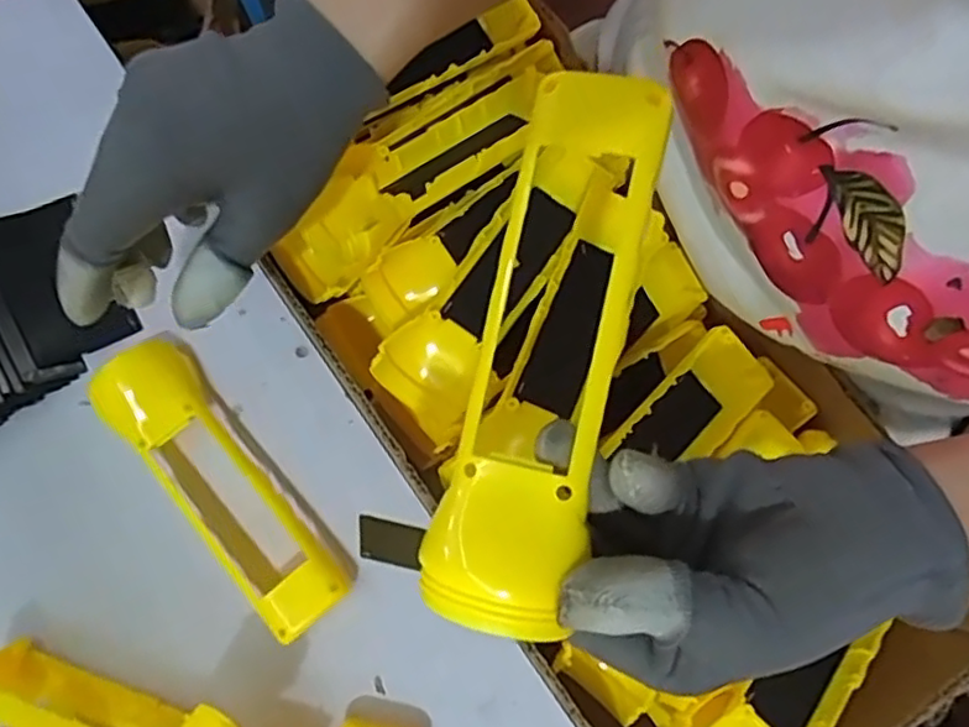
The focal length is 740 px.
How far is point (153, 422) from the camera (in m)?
0.350
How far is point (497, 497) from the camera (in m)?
0.207
